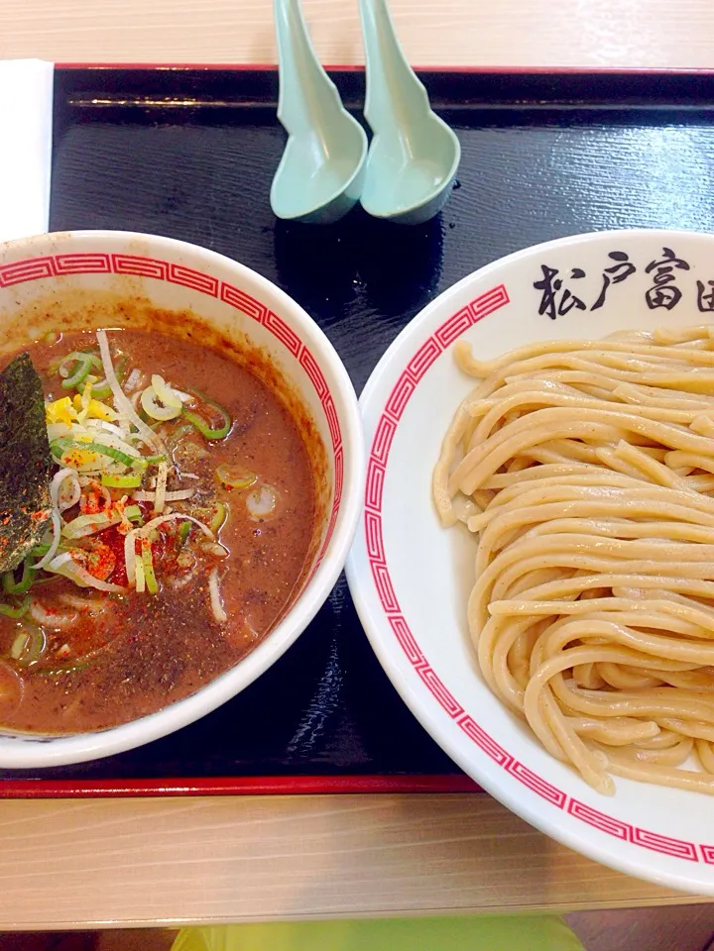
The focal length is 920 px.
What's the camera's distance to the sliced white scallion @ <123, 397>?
Around 31.3 cm.

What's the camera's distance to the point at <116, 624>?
Around 28.6 cm.

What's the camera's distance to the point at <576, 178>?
Around 41.4 cm.

